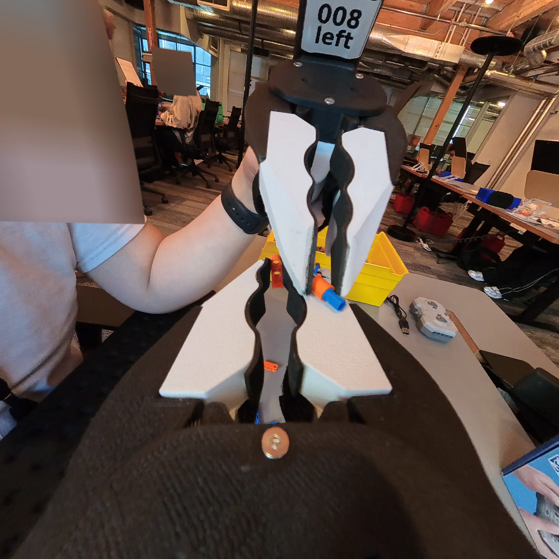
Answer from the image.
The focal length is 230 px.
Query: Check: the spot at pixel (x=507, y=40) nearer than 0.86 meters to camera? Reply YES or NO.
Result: NO
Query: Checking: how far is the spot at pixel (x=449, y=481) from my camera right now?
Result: 0.047 meters
